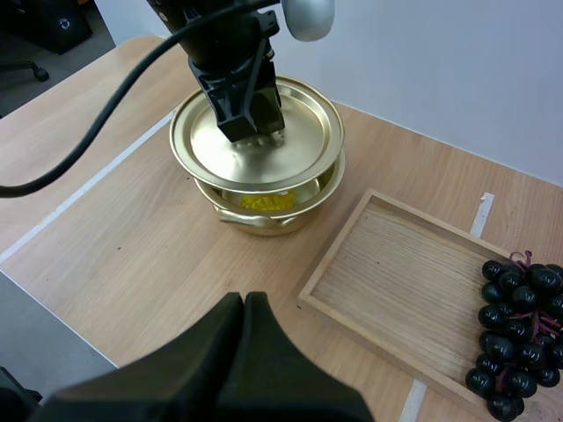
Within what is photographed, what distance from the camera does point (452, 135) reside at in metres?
0.459

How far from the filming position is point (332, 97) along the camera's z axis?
1.713 feet

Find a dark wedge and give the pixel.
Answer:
(248, 303)

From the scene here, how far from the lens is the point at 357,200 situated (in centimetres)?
42.0

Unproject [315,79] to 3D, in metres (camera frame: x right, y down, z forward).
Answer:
(0.048, -0.205, 0.516)

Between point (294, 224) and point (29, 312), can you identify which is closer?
point (294, 224)

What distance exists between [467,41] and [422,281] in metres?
0.264

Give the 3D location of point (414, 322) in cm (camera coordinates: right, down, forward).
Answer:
(12.6, 10.4, 32.7)

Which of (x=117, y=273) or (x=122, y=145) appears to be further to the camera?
(x=122, y=145)

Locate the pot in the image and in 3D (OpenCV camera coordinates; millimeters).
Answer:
(264, 216), at (-18, 2, 313)

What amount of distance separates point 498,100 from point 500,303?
0.236 m

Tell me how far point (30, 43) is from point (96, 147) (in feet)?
7.446

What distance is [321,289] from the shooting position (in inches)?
13.67

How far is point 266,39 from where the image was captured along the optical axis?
0.737 feet

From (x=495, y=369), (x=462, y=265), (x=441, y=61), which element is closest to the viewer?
(x=495, y=369)

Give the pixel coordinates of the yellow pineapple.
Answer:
(259, 200)

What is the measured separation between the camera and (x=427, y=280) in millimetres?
351

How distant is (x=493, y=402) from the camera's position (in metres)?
0.263

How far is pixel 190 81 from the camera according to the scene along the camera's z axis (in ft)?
1.836

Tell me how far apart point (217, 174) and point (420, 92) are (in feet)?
0.973
